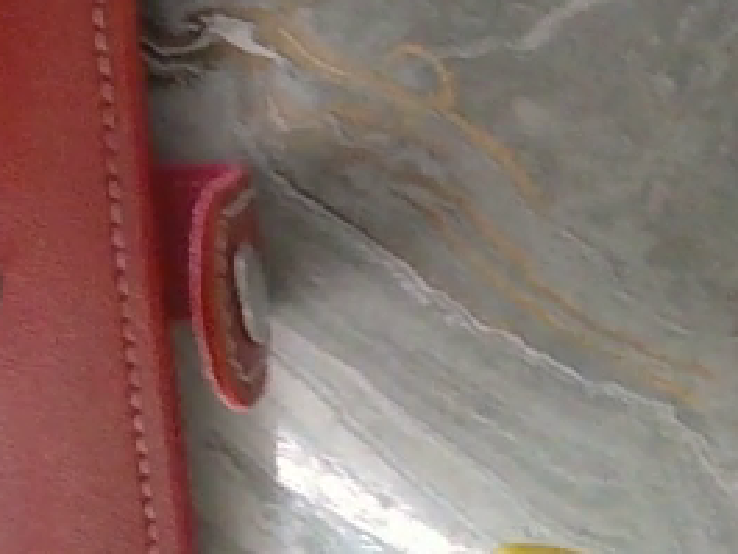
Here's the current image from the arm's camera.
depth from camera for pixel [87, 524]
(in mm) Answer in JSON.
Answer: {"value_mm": 141}
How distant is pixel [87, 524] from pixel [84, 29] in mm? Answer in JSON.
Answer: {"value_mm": 63}
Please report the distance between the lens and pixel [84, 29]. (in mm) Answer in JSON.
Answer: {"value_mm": 126}
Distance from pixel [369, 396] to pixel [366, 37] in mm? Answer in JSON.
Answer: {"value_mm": 46}
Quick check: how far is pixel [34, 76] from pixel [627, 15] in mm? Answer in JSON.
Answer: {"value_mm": 70}
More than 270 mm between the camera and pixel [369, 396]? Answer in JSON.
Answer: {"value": false}
